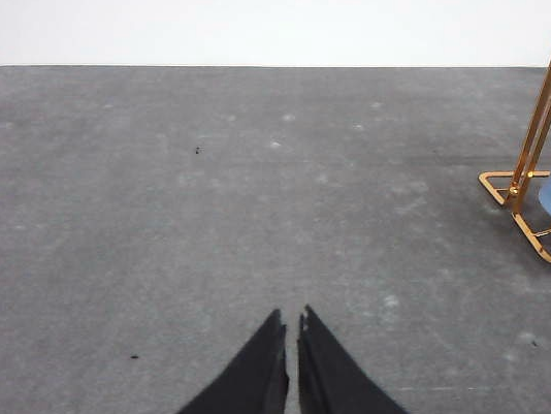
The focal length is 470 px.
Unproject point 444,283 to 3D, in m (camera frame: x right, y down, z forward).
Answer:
(0.110, 0.050, 0.303)

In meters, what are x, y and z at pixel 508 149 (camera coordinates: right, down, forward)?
(0.236, -0.059, 0.470)

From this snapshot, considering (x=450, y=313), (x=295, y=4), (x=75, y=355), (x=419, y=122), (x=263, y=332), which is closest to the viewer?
(x=263, y=332)

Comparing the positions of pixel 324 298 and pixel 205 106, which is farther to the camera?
pixel 205 106

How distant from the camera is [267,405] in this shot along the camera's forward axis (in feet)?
0.273

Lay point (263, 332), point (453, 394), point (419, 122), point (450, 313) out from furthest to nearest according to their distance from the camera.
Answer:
point (419, 122) > point (450, 313) > point (453, 394) > point (263, 332)

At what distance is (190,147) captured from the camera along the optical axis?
47.7cm

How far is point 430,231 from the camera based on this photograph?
351 mm

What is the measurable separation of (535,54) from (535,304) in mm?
557

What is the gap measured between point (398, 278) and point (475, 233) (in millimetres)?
85

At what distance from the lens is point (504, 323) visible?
0.273 m

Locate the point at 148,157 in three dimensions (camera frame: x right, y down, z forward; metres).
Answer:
(-0.122, -0.048, 0.457)

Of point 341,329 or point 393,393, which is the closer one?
point 393,393

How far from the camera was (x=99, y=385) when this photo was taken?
0.791 feet

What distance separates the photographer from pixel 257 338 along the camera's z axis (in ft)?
0.350

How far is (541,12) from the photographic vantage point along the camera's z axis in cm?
66.8

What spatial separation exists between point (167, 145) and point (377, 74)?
1.153ft

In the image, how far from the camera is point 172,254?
1.086 feet

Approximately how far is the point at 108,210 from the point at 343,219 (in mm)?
186

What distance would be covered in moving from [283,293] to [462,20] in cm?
56.5

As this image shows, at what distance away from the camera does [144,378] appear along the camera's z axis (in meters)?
0.245

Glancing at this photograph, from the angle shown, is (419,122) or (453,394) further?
(419,122)

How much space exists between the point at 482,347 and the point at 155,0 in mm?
612
